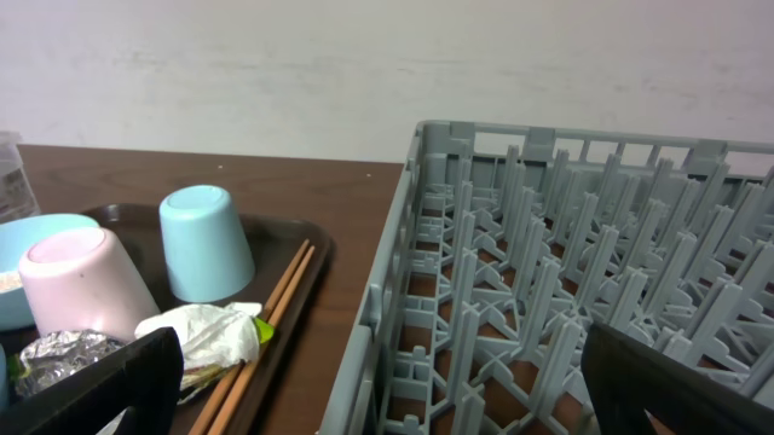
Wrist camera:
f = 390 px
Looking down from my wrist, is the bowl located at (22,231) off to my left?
yes
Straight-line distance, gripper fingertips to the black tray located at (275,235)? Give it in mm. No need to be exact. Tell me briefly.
My estimate: 356 millimetres.
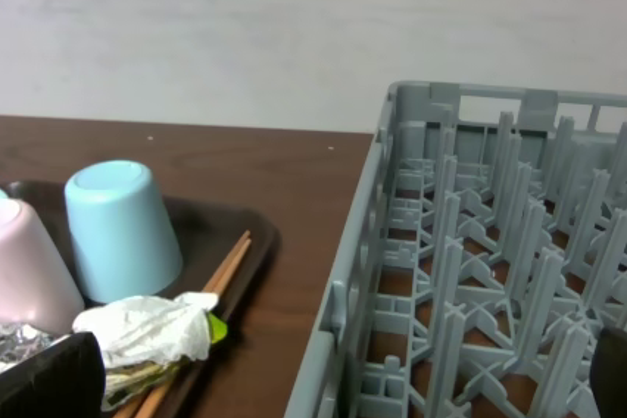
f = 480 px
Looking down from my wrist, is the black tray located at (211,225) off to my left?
yes
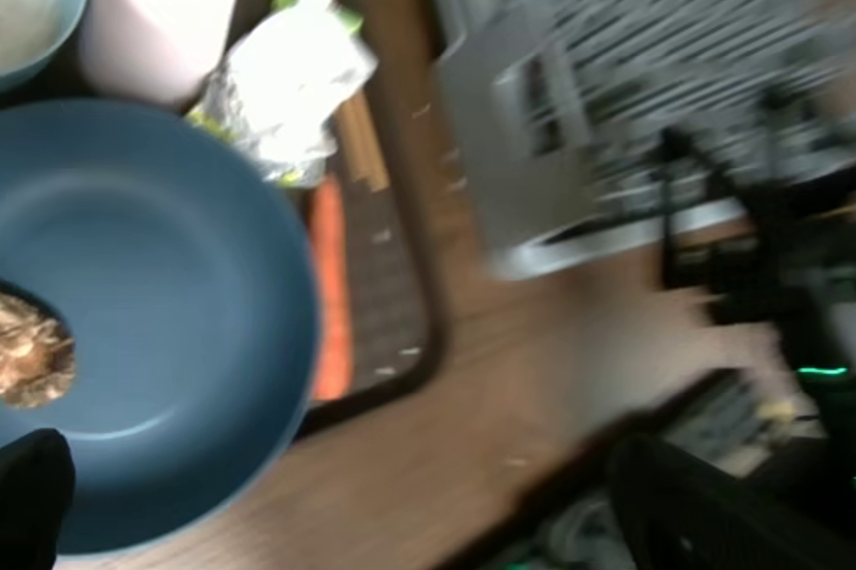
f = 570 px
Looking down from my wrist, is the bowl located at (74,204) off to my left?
yes
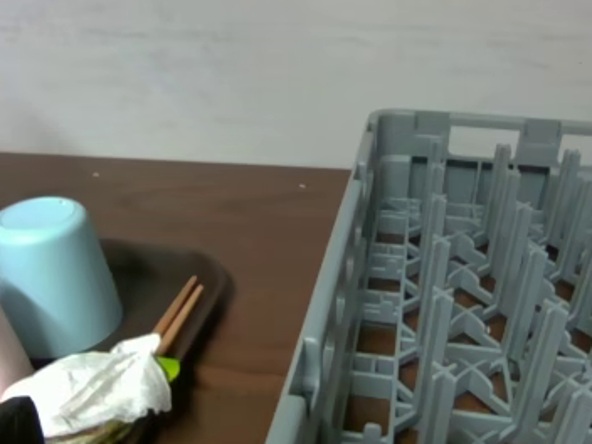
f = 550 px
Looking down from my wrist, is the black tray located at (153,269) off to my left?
yes
